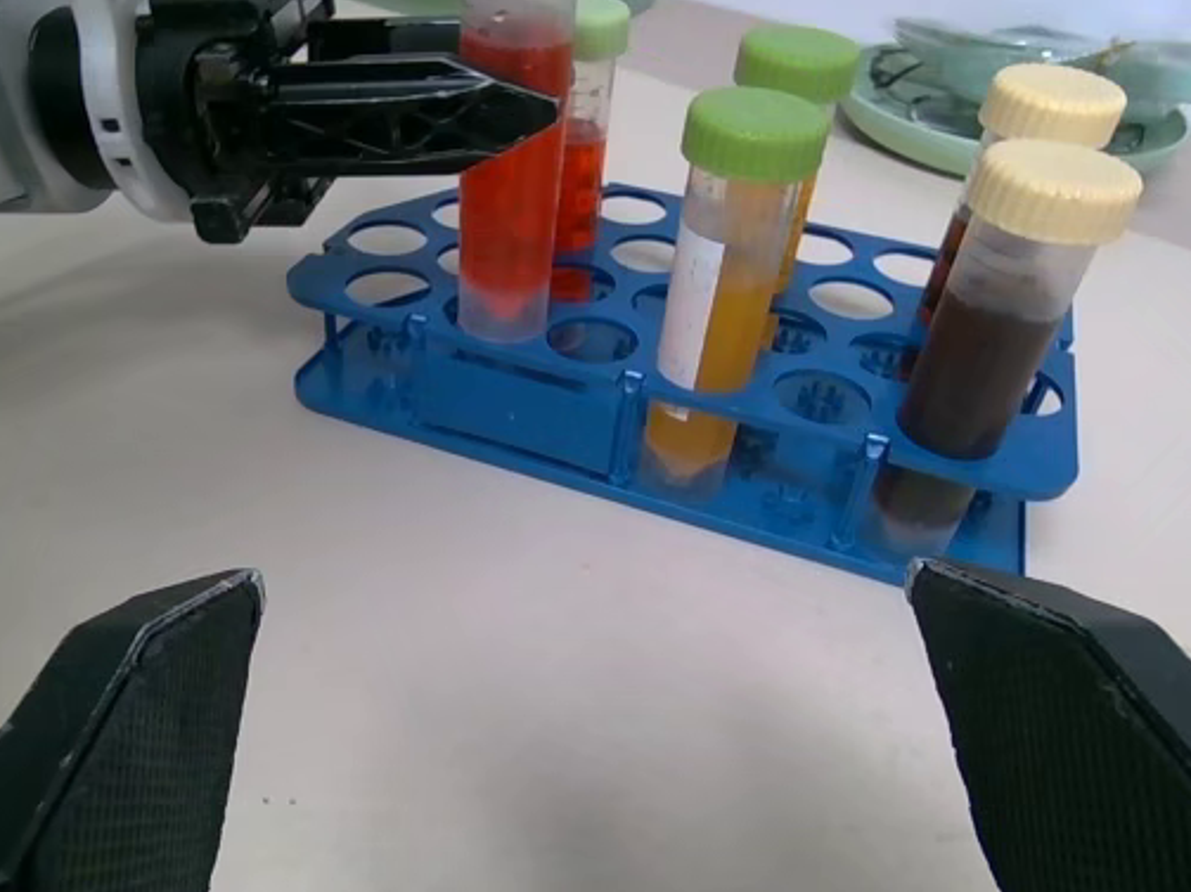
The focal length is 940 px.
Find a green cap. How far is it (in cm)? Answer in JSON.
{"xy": [747, 136], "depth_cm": 21.7}
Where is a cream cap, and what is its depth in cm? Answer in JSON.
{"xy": [1047, 190], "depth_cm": 20.4}
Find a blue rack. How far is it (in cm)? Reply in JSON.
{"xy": [548, 408], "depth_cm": 28.1}
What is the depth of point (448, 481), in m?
0.29
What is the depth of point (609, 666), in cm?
24.1
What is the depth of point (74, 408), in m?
0.31
